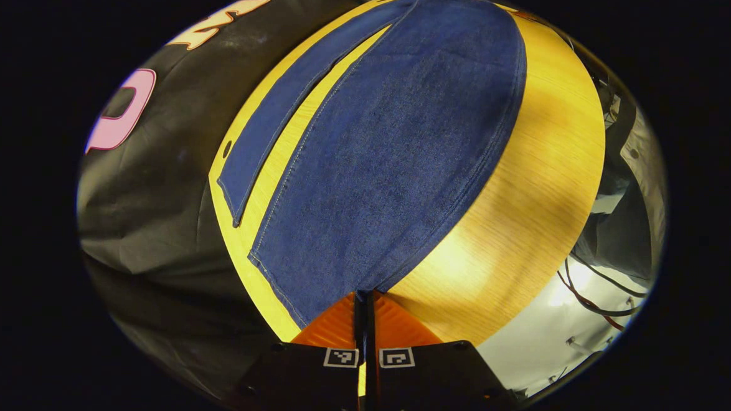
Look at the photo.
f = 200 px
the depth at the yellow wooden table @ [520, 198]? 87 mm.
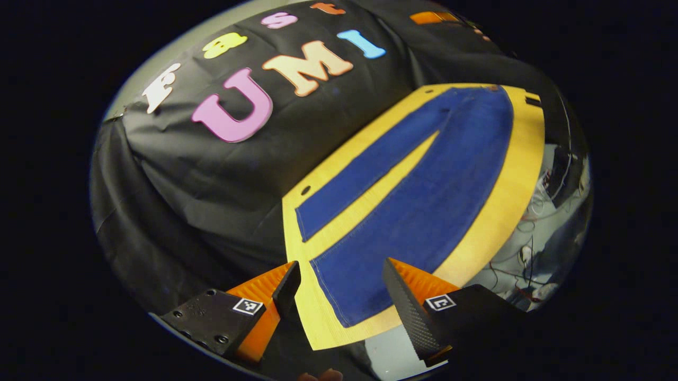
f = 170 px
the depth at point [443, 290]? 71 mm.
